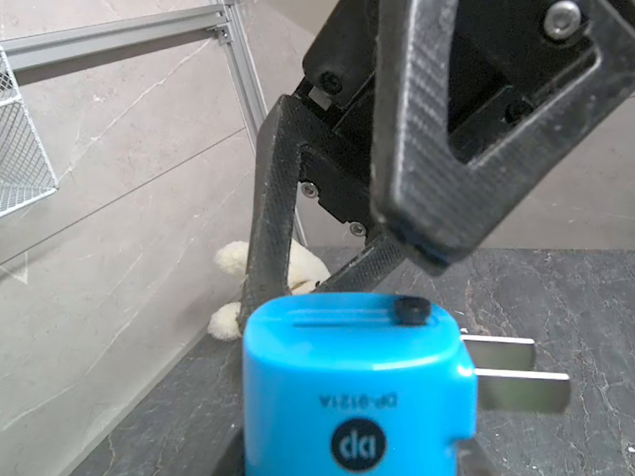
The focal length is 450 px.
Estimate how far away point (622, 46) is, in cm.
9.9
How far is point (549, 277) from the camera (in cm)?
61.4
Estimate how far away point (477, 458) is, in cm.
8.0
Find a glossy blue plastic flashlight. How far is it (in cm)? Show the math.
Location: (359, 365)
Edges: (246, 456), (455, 456)
Span in pixels = 455 - 246 = 209 px
Actual span ≈ 3.4 cm
Distance from the camera = focal length × actual span / span in pixels = 450 × 3.4 / 209 = 7.3 cm
